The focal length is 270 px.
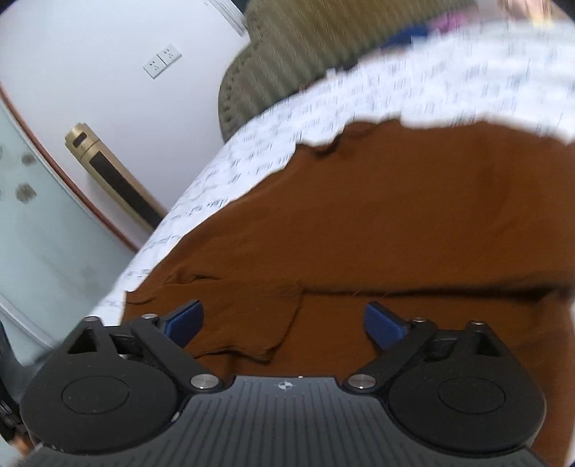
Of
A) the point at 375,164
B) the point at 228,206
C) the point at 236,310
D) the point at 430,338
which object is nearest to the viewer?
the point at 430,338

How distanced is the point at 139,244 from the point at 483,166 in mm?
1483

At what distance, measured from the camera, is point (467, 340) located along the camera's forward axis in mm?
68

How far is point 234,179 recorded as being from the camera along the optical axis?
0.482 m

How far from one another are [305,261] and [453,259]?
11.6 cm

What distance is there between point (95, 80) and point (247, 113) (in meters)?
0.796

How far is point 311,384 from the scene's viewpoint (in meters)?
0.055

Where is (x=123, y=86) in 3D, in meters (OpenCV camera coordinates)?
(-0.751, -0.720, 0.935)

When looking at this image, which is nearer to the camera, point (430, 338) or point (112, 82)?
point (430, 338)

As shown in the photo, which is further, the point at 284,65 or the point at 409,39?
the point at 284,65

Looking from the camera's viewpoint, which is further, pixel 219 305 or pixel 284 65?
pixel 284 65

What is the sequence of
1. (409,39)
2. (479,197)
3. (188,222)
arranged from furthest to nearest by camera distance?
1. (409,39)
2. (188,222)
3. (479,197)

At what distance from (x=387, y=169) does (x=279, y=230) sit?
0.123 m

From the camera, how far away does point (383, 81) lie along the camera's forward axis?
0.426m

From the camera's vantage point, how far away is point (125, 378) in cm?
5.0

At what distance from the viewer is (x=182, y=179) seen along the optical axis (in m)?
1.221

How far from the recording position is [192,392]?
0.053 m

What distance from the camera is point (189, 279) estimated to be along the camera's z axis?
0.300m

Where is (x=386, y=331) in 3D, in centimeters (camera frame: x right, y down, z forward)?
(4.4, 3.9, 10.4)

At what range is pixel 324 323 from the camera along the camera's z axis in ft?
0.572

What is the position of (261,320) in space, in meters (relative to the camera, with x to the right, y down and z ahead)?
(-0.017, 0.063, 0.205)

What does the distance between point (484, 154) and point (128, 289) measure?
0.534m

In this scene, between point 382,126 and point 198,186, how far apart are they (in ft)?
1.428
